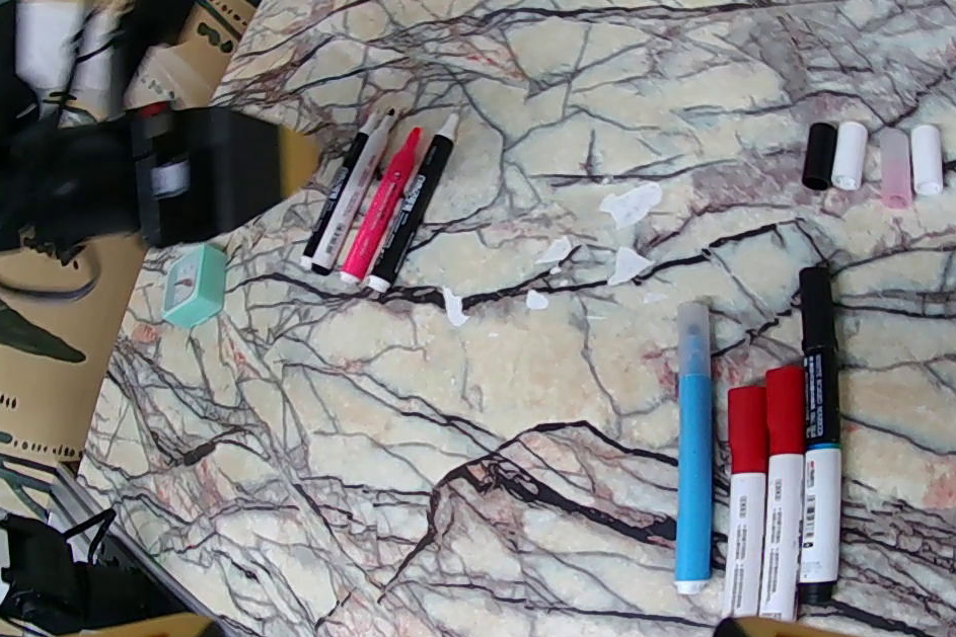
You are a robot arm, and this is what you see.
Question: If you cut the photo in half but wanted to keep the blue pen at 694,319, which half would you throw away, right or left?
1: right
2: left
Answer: 2

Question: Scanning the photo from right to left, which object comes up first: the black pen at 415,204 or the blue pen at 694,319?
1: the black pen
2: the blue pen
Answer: 2

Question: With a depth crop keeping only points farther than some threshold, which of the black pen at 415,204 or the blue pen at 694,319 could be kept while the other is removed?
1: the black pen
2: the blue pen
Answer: 1

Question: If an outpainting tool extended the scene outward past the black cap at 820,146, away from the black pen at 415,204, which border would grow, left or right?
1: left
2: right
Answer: 2

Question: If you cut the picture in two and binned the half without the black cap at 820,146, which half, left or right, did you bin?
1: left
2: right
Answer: 1

